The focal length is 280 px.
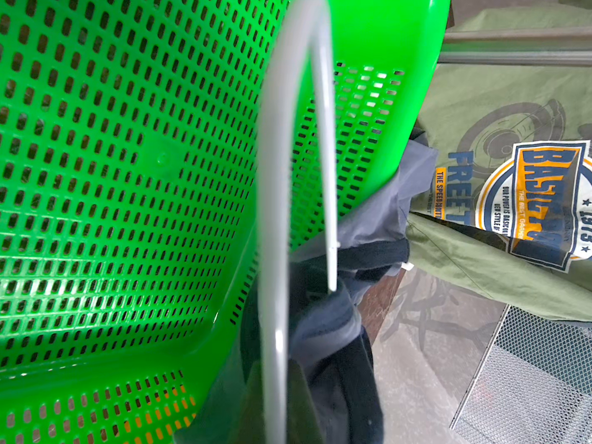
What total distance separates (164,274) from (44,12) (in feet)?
0.513

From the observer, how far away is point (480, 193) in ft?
1.232

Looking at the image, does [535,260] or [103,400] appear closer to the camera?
[103,400]

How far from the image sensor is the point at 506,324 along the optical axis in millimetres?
566

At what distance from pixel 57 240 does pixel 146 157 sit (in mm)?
67

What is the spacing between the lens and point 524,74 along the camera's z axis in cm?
31.0

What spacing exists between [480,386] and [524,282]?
31.8 cm

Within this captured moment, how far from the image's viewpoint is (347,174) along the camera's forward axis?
0.745ft

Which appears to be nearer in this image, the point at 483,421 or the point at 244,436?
the point at 244,436

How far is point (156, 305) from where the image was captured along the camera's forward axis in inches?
8.44

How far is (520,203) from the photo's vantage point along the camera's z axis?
35.2cm

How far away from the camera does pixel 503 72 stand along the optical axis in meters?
0.312

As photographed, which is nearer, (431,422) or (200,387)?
(200,387)

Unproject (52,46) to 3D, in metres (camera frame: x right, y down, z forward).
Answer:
(-0.115, -0.078, 0.124)

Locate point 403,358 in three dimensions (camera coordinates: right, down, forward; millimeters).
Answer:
(273, 328, 755)

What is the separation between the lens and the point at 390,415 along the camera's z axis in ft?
2.445

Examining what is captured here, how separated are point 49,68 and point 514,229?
445 millimetres
